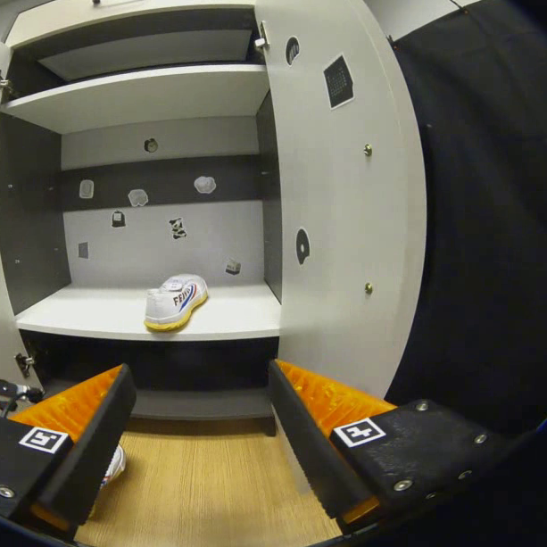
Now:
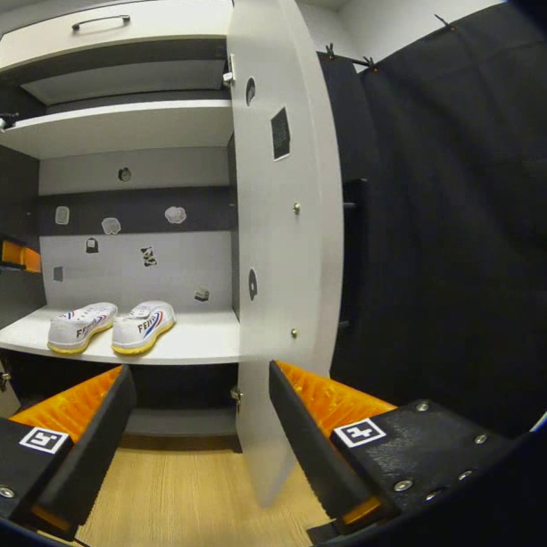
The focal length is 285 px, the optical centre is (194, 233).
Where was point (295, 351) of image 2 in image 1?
[367, 313]
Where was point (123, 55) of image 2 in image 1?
[147, 26]
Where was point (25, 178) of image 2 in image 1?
[46, 153]
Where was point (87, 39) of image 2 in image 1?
[109, 11]
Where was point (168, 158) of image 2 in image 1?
[195, 129]
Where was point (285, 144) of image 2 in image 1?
[346, 89]
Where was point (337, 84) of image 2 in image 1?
hidden
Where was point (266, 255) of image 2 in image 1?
[322, 211]
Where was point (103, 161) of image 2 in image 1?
[128, 133]
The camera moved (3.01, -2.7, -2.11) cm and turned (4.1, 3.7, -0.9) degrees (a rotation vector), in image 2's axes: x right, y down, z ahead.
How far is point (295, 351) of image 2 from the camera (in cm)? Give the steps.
In image 1: (367, 313)
Lens distortion: too large to triangulate
Estimated depth ≈ 18.1 cm
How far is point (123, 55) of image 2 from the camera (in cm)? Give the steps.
In image 1: (147, 26)
Lens distortion: too large to triangulate
Estimated depth ≈ 46.3 cm
